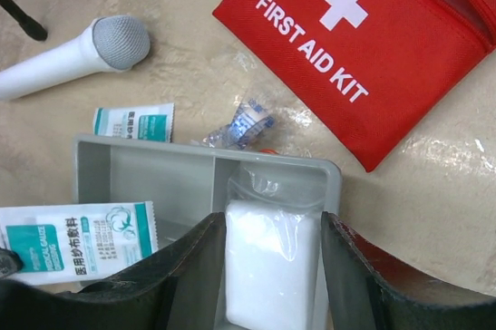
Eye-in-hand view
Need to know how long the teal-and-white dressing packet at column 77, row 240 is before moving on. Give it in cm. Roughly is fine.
Roughly 10 cm.
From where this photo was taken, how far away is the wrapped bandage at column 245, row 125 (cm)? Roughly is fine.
Roughly 27 cm.
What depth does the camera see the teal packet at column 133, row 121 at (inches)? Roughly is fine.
Roughly 13 in.
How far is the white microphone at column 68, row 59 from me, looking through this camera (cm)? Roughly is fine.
Roughly 34 cm.
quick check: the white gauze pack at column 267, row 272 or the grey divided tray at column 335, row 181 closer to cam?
The grey divided tray.
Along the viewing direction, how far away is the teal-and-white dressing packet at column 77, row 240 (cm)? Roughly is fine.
Roughly 24 cm.
